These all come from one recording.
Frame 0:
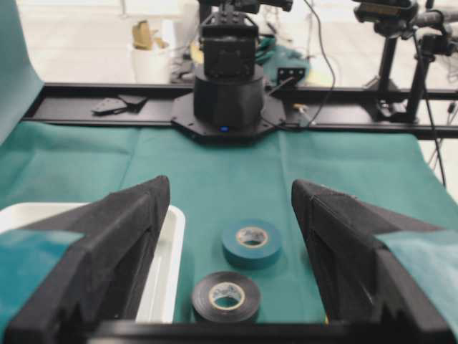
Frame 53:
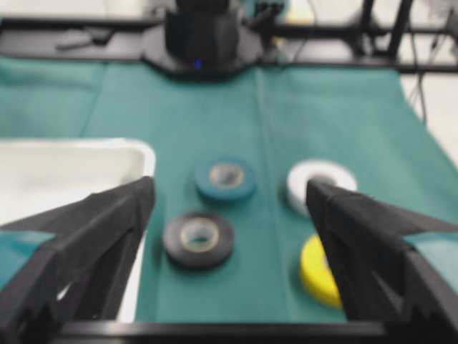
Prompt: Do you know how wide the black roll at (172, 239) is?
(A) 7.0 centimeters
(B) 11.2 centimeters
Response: A

